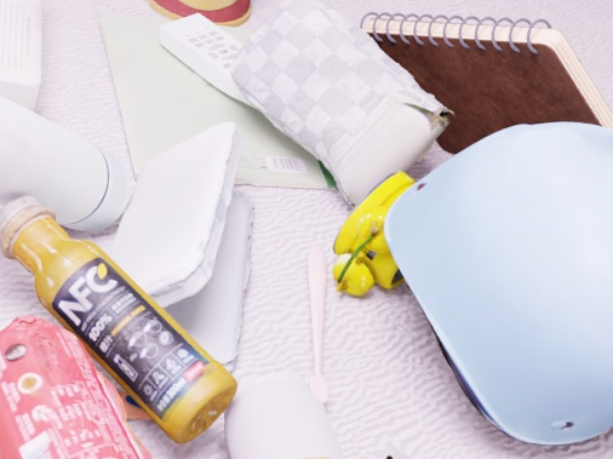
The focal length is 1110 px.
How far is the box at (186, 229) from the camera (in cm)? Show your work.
Opposite edges: (230, 122), (214, 358)
Real span parallel to the image plane ~ 17.5 cm
Span in pixels = sqrt((230 - 214)**2 + (358 - 122)**2) = 237 px
Distance from the camera = focal length * real span / span in pixels = 1110 * 17.5 / 237 = 82.0 cm
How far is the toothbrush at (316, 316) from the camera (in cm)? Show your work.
Opposite edges: (317, 246), (317, 401)
Real span parallel to the image plane ~ 11.3 cm
Span in pixels = 401 - 246 = 155 px
Distance from the camera = focal length * real span / span in pixels = 1110 * 11.3 / 155 = 80.9 cm
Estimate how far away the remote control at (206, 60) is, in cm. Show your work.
Opposite edges: (159, 29), (254, 104)
Real span parallel to the image plane ~ 11.1 cm
Span in pixels = sqrt((254 - 159)**2 + (104 - 29)**2) = 121 px
Distance from the camera = focal length * real span / span in pixels = 1110 * 11.1 / 121 = 101.8 cm
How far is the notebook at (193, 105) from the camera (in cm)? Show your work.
Opposite edges: (111, 15), (302, 189)
Real span parallel to the image plane ~ 23.6 cm
Span in pixels = sqrt((302 - 111)**2 + (189 - 15)**2) = 258 px
Distance from the camera = focal length * real span / span in pixels = 1110 * 23.6 / 258 = 101.5 cm
